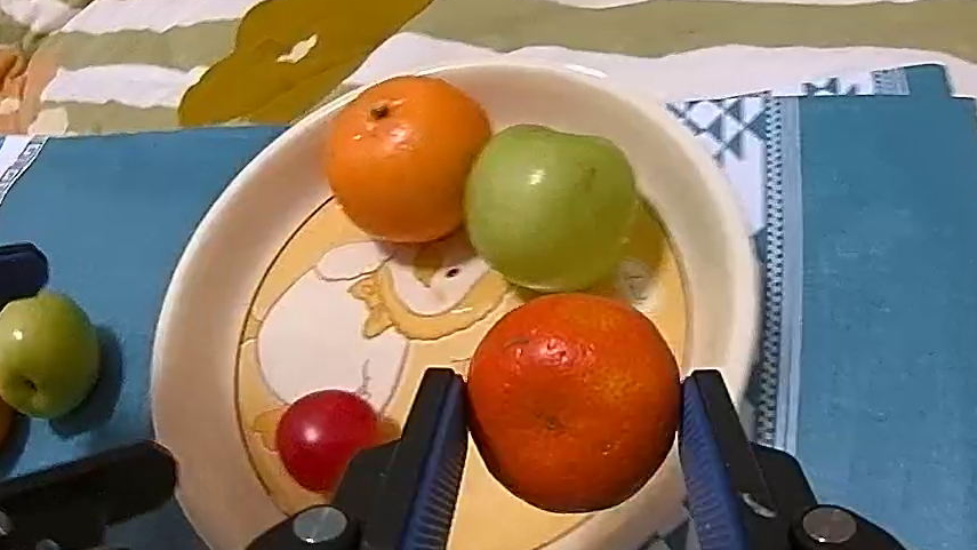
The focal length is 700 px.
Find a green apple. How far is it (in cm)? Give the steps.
Location: (550, 200)
Endpoints: (465, 194), (630, 225)
Apparent size = √((630 - 465)² + (225 - 194)²) = 168 px
Actual size ≈ 5.1 cm
Depth = focal length · actual size / apparent size = 700 · 5.1 / 168 = 21.2 cm
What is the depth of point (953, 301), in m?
0.196
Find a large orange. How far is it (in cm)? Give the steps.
Location: (575, 381)
Endpoints: (573, 294), (573, 511)
Apparent size = 511 - 294 = 217 px
Actual size ≈ 3.7 cm
Depth = focal length · actual size / apparent size = 700 · 3.7 / 217 = 11.9 cm
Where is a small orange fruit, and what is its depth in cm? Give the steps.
Location: (403, 143)
Endpoints: (376, 237), (427, 76)
Apparent size = √((427 - 376)² + (237 - 76)²) = 169 px
Actual size ≈ 5.7 cm
Depth = focal length · actual size / apparent size = 700 · 5.7 / 169 = 23.6 cm
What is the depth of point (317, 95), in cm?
61.0
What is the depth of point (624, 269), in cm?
22.9
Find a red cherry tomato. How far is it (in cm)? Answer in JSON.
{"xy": [327, 427], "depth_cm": 19.0}
